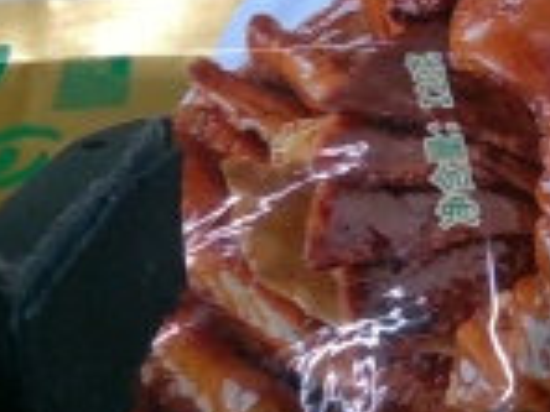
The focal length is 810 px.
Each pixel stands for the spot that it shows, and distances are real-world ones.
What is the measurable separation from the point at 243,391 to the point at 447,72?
0.239ft

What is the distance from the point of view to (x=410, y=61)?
0.161 meters

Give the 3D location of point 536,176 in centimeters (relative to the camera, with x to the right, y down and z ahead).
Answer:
(4.9, -0.5, 14.7)

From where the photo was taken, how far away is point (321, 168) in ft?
0.480

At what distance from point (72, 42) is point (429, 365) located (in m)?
0.097

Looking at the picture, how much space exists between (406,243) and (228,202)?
0.104 ft

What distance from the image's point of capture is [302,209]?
0.143 metres

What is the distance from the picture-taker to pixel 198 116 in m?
0.156

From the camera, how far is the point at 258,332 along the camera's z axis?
13.5cm

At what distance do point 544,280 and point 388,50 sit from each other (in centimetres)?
5.7

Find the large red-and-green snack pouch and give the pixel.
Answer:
(380, 224)

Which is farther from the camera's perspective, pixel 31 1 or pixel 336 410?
pixel 31 1

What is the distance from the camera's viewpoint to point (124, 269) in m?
0.078

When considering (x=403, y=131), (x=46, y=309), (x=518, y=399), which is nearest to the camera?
(x=46, y=309)

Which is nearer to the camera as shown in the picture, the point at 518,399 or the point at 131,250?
the point at 131,250

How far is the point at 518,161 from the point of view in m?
0.147

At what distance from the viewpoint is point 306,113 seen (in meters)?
0.154

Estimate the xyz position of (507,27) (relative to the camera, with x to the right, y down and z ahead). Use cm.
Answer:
(4.9, -3.8, 16.4)
